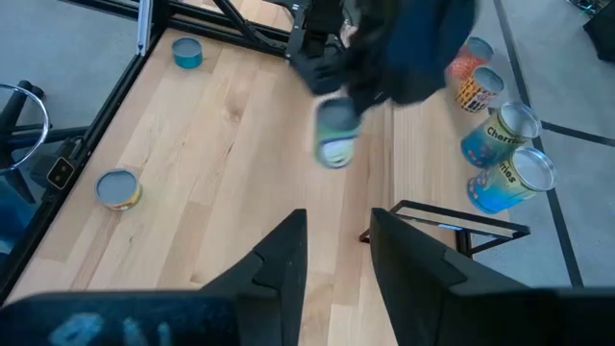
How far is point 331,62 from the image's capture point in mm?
325

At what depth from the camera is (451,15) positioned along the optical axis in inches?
8.43

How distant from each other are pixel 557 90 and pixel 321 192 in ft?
9.289

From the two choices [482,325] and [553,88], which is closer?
[482,325]

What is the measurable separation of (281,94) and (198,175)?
266mm

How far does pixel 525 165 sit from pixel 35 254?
73.2 centimetres

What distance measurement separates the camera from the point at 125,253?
49.3 cm

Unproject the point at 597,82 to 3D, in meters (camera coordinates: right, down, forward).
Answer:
(2.515, -0.760, 2.639)

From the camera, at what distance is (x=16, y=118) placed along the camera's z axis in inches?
50.85

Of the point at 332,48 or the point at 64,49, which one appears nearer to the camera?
the point at 332,48

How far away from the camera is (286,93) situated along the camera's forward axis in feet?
2.334

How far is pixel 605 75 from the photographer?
2.723 metres

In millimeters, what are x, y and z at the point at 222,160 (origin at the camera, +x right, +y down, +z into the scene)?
(-164, -18, 602)

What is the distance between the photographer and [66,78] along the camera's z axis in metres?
1.522

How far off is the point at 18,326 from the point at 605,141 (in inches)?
125.94

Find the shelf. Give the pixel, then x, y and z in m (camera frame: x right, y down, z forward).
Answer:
[464, 242], at (0.312, 0.143, 0.606)

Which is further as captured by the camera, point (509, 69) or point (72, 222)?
point (509, 69)

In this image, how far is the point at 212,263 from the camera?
51.1cm
